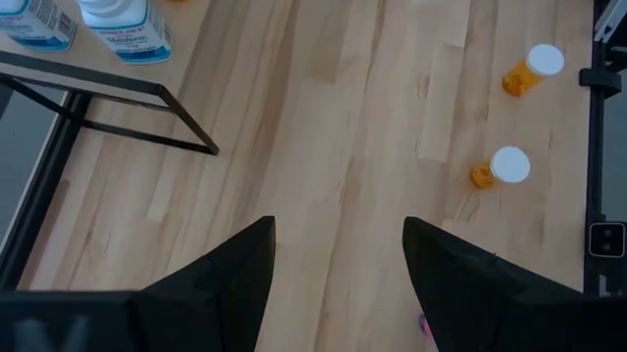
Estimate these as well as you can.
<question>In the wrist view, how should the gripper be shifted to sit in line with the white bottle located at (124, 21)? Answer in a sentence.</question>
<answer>That's 16.4 centimetres to the left and 8.9 centimetres up.</answer>
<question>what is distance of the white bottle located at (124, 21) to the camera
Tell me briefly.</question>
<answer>Depth: 25.2 centimetres.</answer>
